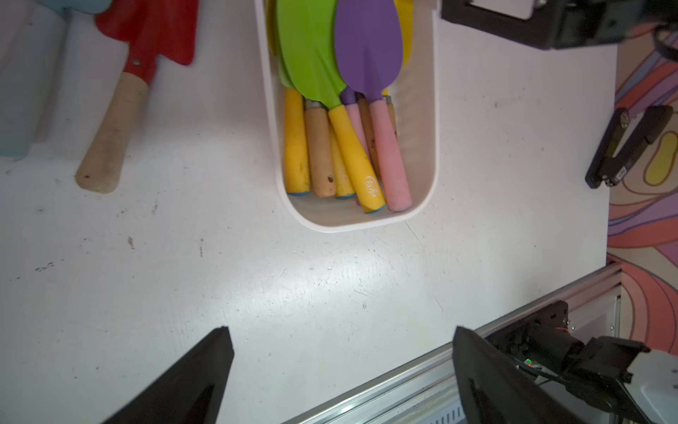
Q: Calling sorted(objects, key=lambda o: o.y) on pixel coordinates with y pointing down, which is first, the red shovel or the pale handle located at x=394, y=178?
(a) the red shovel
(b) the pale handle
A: a
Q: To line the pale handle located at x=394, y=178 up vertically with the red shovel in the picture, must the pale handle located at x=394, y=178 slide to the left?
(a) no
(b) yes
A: b
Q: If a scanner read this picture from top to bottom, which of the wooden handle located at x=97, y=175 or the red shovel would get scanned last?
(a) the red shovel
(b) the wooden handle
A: b
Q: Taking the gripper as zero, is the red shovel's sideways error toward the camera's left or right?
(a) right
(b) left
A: b
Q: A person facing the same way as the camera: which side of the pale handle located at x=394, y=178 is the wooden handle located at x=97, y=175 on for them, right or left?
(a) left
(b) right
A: a
